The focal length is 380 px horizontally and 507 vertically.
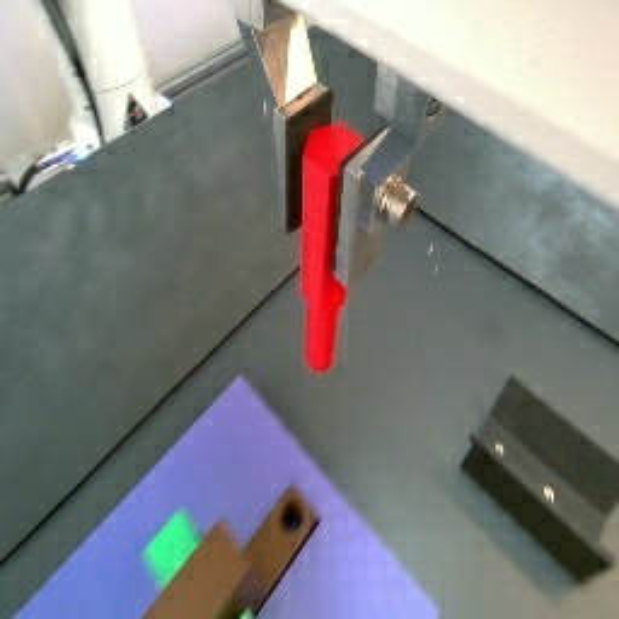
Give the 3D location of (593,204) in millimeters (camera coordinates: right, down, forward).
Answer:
(354, -98, 456)

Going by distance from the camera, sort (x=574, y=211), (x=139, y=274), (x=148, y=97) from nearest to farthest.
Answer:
(x=139, y=274)
(x=574, y=211)
(x=148, y=97)

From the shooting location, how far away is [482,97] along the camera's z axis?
0.220ft

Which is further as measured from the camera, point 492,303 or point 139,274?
point 492,303

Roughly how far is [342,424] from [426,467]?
0.302ft

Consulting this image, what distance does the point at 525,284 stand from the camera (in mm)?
506

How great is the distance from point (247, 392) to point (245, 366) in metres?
0.083

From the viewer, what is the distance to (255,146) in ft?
1.598

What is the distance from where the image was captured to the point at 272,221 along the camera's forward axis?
49.9 cm

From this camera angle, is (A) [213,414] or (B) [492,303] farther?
(B) [492,303]

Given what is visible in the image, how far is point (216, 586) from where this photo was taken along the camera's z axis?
21.7 centimetres

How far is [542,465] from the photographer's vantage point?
376 millimetres

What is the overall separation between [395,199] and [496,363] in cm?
39.2

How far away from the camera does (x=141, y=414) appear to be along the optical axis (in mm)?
411

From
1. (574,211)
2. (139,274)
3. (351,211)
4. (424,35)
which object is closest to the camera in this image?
(424,35)

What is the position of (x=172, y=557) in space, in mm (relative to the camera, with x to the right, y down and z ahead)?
(-85, 121, 247)

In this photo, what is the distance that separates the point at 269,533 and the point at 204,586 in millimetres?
86

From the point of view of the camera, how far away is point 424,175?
0.570 metres

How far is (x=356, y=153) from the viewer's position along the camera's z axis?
0.131 m

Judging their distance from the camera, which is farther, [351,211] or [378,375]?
[378,375]

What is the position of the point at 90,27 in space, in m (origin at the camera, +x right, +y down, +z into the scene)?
(-0.252, -0.254, 0.446)

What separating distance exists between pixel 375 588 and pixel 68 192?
39.2cm
